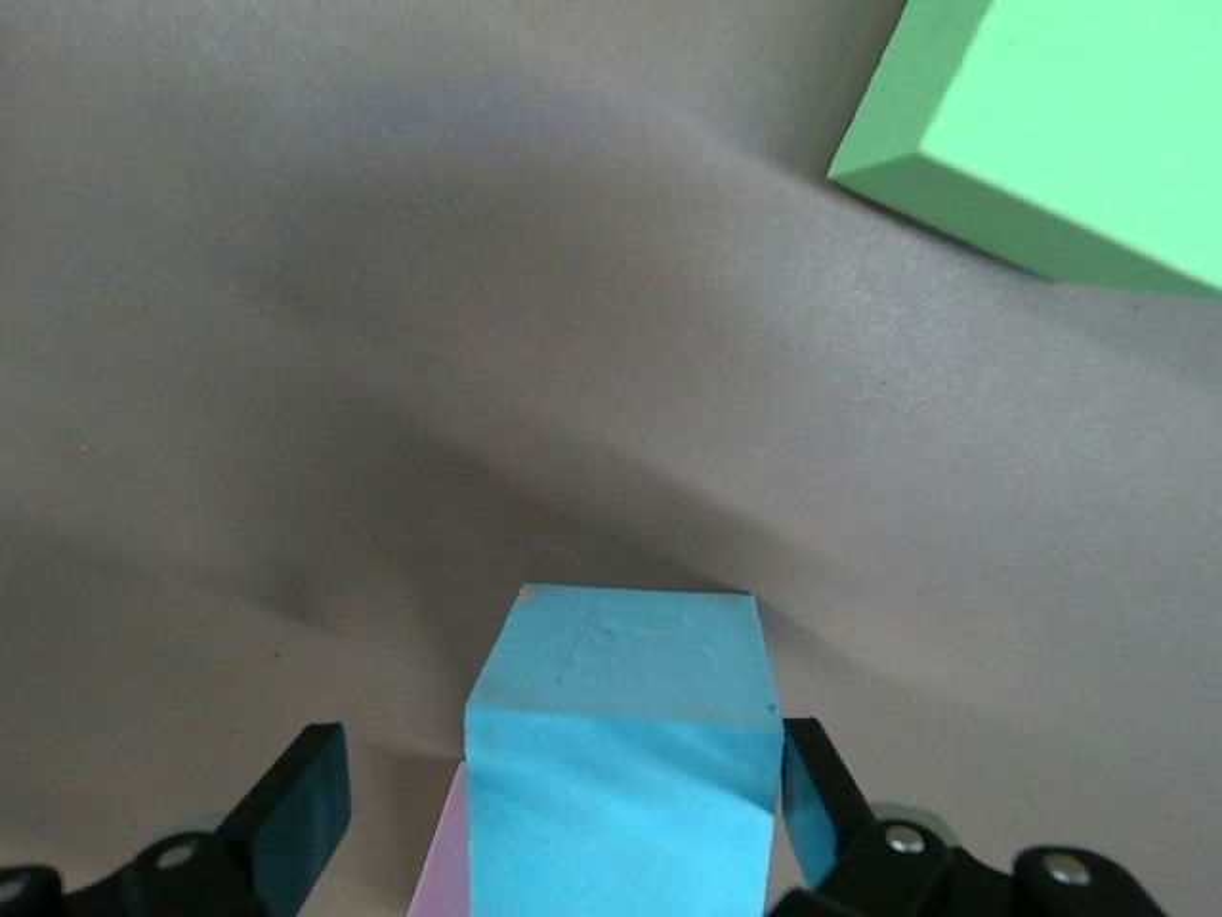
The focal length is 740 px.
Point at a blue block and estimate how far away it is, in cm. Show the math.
Pixel: (625, 736)
Edge pixels: (466, 750), (781, 750)
Apparent span = 781 − 466 = 315 px
True span ≈ 5.7 cm
Depth = focal length × true span ÷ apparent span = 740 × 5.7 ÷ 315 = 13.4 cm
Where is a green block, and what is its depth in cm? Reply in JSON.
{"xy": [1045, 132], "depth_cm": 10.4}
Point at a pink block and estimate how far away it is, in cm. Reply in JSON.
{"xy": [443, 889], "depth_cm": 19.4}
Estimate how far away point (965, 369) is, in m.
0.169
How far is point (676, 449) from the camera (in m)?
0.180
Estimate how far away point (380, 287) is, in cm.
17.5
